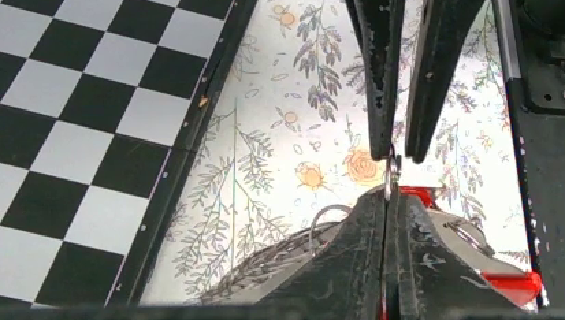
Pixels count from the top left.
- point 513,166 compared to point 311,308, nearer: point 311,308
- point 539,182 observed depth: 40.6 cm
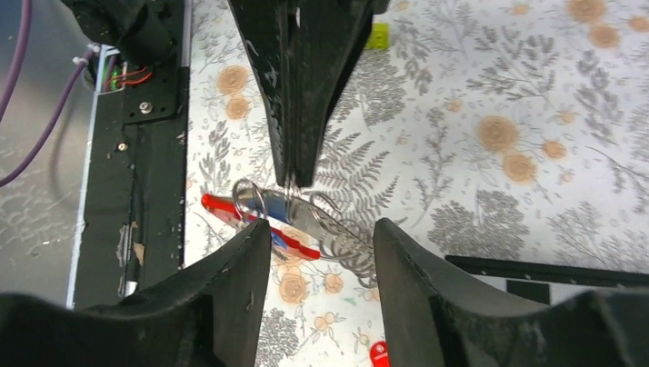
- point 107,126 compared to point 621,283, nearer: point 621,283
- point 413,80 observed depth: 42.9 cm
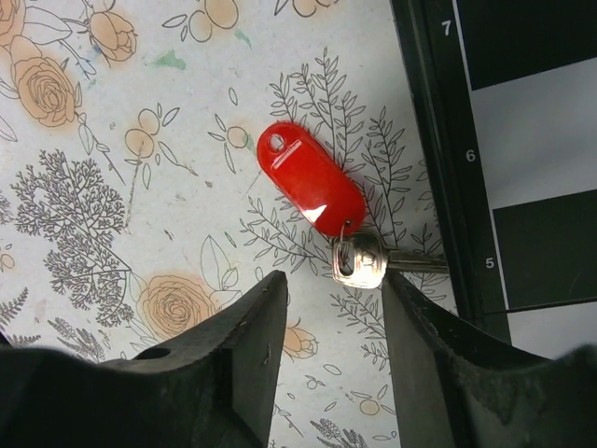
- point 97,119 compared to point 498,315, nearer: point 498,315
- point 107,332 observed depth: 20.7 cm
